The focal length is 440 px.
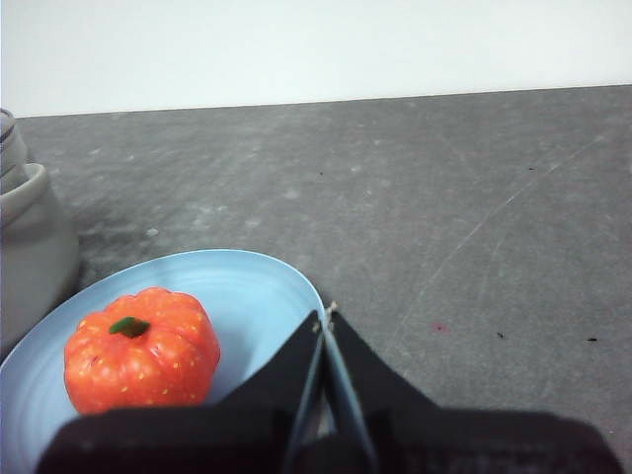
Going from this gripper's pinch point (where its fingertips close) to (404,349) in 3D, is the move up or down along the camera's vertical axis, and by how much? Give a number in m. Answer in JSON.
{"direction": "down", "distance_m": 0.046}

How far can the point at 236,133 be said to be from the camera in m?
0.668

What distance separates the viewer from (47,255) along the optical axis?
306 mm

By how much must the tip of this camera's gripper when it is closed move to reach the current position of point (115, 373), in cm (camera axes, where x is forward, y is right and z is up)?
(8.6, -10.2, -4.2)

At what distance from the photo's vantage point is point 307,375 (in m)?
0.089

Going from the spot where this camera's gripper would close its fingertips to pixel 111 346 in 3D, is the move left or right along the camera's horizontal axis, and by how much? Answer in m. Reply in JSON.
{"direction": "left", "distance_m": 0.109}

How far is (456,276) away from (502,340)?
0.066m

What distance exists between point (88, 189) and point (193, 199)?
0.159 meters

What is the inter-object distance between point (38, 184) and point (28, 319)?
94 millimetres

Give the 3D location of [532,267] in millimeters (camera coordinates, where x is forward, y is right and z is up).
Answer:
(331, 154, -23)

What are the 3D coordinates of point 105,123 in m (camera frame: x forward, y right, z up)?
(0.790, -0.386, 0.197)

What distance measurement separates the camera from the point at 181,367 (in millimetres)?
228

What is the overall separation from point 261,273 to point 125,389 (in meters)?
0.139

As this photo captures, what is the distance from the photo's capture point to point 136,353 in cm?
22.5

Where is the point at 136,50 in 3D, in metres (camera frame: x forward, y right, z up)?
(0.784, -0.328, 0.324)

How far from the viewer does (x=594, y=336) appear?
27.1 centimetres

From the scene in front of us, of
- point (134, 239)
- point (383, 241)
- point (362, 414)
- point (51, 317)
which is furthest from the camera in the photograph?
point (134, 239)

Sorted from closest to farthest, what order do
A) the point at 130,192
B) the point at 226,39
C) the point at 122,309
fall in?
the point at 122,309 → the point at 130,192 → the point at 226,39

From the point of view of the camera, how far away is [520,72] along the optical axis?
67.6 centimetres

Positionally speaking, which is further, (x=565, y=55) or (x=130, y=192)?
(x=565, y=55)

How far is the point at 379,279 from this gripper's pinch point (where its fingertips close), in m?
0.211

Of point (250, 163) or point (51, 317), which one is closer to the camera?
point (51, 317)

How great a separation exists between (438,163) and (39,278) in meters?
0.392

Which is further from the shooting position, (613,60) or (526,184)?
(613,60)

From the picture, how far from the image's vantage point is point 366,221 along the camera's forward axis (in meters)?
0.414

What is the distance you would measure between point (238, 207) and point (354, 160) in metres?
0.156

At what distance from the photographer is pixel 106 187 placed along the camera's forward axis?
1.809 ft
